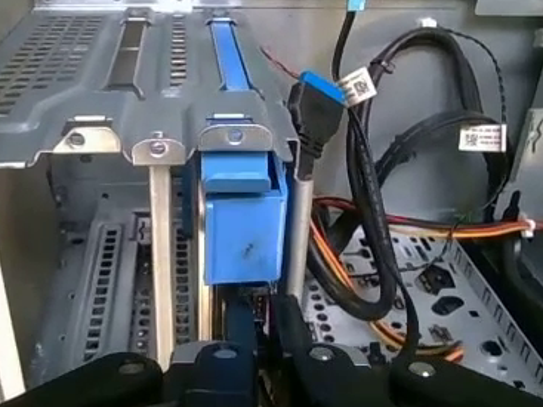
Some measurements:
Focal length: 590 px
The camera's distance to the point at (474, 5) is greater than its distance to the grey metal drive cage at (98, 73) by 109 millimeters.
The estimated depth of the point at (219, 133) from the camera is 139 millimeters.
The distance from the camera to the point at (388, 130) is 324 millimeters.
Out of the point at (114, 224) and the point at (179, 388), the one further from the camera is the point at (114, 224).
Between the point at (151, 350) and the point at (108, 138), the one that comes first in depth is the point at (108, 138).
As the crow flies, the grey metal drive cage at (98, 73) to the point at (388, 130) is 185 millimeters.
